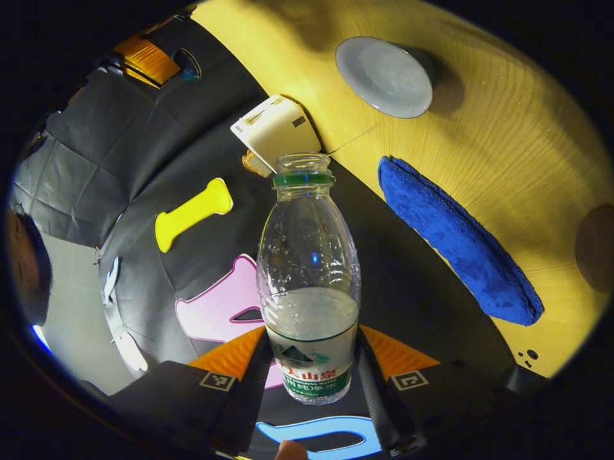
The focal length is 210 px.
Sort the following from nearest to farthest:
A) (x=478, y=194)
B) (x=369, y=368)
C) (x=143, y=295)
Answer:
(x=369, y=368) → (x=478, y=194) → (x=143, y=295)

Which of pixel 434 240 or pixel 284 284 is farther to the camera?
pixel 434 240

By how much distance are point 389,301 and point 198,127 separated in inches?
35.71

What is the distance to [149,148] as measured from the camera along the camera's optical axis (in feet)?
1.899

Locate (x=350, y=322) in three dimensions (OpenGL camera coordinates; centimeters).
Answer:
(2.2, -5.6, -9.7)

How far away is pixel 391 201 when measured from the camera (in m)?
0.391

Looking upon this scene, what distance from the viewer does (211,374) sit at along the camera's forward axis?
0.061 metres

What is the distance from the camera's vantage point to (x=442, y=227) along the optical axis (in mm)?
268

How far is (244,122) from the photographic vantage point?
40.4 cm

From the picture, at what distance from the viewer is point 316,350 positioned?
9.1 centimetres

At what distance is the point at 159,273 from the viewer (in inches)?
21.00

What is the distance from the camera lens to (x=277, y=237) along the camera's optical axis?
3.86 inches

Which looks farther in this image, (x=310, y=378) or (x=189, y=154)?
(x=189, y=154)

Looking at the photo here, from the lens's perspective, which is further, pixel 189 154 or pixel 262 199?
pixel 189 154

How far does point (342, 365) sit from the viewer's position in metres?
0.098

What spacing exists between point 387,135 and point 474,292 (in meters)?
0.351

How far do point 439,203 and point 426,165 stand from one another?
6.1 centimetres

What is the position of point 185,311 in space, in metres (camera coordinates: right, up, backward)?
(-0.335, -0.250, -0.453)

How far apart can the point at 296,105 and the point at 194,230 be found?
0.485 m

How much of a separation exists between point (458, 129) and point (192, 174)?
79.5 centimetres

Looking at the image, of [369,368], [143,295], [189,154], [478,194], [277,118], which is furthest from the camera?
[189,154]

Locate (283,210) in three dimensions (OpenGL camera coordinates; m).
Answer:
(-0.011, 0.011, -0.099)

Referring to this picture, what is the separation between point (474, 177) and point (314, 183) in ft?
0.598
